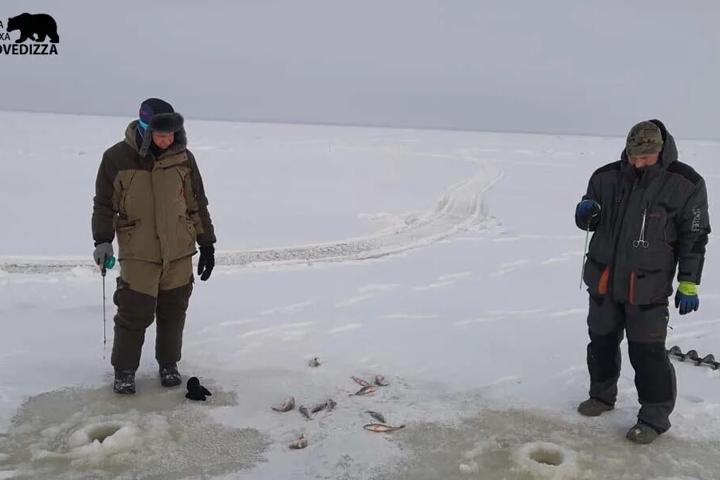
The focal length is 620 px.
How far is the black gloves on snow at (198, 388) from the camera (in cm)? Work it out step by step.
Edge pixels: (185, 394), (211, 394)
Real size ≈ 17.1 cm
Size in pixels = 211 - 185 = 26 px
Distance from the camera = focal length * real size / size in pixels = 620 * 17.1 / 26 = 407.8 cm
